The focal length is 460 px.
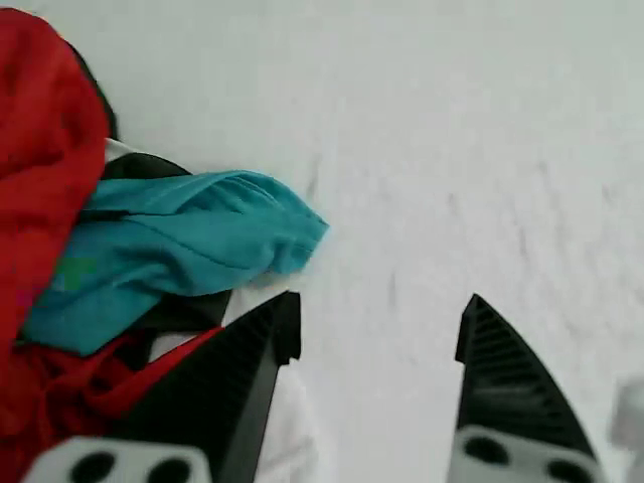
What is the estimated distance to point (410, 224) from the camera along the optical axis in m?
0.234

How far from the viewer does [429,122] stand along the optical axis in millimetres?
247

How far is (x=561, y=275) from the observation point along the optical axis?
225 millimetres

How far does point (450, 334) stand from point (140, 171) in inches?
6.68

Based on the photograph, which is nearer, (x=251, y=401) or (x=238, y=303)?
(x=251, y=401)

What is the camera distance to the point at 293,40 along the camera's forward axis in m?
0.262

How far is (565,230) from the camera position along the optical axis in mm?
230

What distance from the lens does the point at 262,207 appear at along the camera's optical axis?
21.9 centimetres

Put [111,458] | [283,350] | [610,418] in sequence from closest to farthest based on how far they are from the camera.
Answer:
[111,458] → [283,350] → [610,418]

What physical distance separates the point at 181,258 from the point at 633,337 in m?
0.211

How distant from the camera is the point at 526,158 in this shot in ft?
0.788

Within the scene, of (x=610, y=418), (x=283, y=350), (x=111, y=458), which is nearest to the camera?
(x=111, y=458)

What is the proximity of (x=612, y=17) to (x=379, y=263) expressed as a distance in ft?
0.640

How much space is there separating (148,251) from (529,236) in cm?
18.1

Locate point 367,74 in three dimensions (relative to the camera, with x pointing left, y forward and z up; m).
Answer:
(-0.031, 0.255, 0.090)

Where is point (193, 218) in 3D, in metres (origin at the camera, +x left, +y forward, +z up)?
(0.050, 0.196, 0.007)

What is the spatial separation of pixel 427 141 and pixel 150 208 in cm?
14.5

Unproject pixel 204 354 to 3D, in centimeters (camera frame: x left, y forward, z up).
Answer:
(2.4, 10.2, -2.6)

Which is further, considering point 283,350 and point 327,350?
point 327,350

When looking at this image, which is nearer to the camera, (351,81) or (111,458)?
(111,458)

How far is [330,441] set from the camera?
210mm

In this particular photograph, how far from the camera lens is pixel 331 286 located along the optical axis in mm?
227
